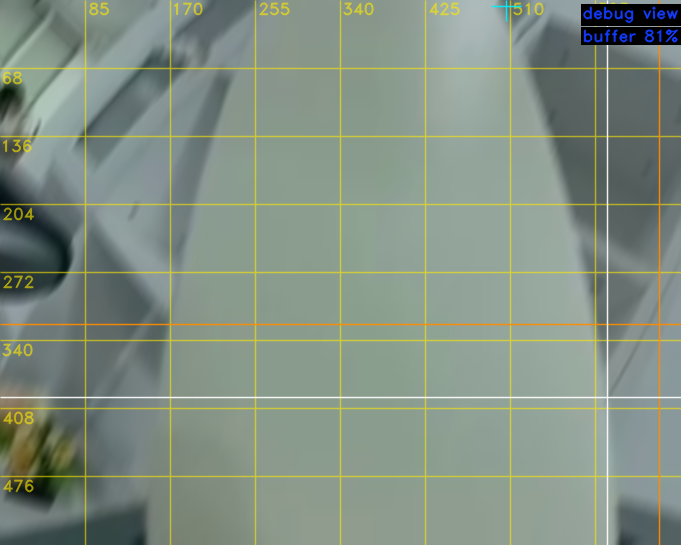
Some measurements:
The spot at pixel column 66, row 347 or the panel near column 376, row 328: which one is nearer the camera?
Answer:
The panel near column 376, row 328
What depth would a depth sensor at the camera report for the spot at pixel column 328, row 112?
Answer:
7.6 centimetres
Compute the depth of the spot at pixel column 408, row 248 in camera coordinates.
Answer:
6.1 centimetres
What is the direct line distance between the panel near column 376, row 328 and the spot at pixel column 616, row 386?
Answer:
30.1 centimetres
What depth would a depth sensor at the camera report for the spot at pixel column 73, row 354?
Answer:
61.6 centimetres
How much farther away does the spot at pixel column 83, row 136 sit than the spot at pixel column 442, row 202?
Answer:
57.6 centimetres
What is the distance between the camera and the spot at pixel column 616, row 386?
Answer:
24.2 centimetres
